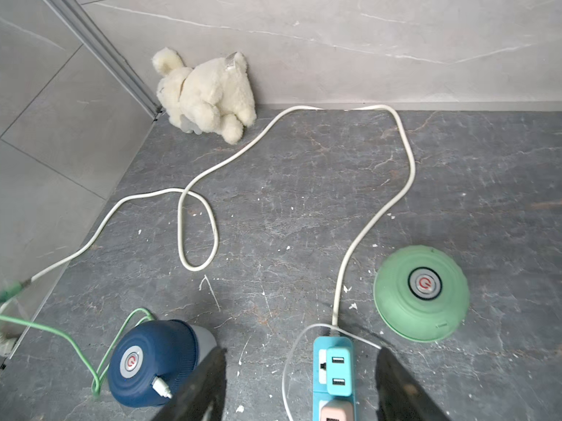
1. Describe the move, relative to the hand, that would put the fingertips at the blue power strip. In metres, please. Answer in JSON. Positive means left and down and forward.
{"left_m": -0.018, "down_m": 0.208, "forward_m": 0.104}
2. How far to go forward till I'm level with the mint green grinder, in metres? Answer in JSON.
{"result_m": 0.115}
3. The mint green grinder sideways from the fingers: how far, in metres? Answer in JSON. Count left as positive.
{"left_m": -0.109}
